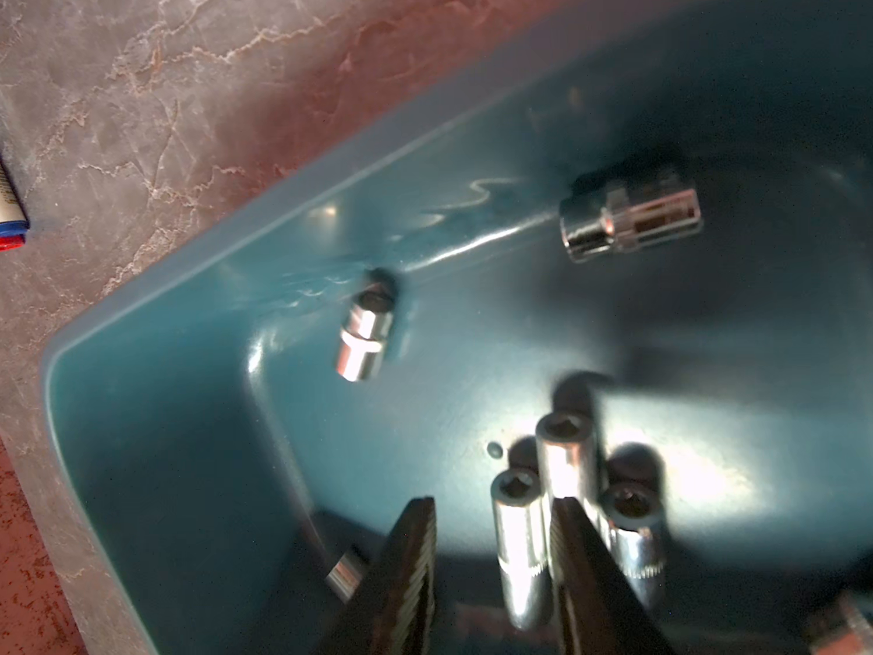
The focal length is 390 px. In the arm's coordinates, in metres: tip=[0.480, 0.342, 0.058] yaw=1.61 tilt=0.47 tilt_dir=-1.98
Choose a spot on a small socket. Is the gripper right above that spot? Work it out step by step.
Small socket: at (515, 490)
Spot straight below the gripper: (535, 436)
Offset right in the picture ≈ -0.004 m
Offset up in the picture ≈ -0.014 m
Picture right, in the arm's axes = (cos(yaw), sin(yaw)) = (cos(1.61), sin(1.61)) = (-0.039, 0.999)
Picture up, in the arm's axes = (-sin(yaw), cos(yaw)) = (-0.999, -0.039)
Move = offset right × picture right + offset up × picture up = -0.004 × (-0.039, 0.999) + (-0.014) × (-0.999, -0.039) = (0.014, -0.003) m
New position = tip + move = (0.480, 0.342) + (0.014, -0.003) = (0.494, 0.339) m
Distance to move = √(0.014² + (-0.003)²) = 0.014 m
Lined up (within 0.02 m)? 0.014 < 0.02, so yes
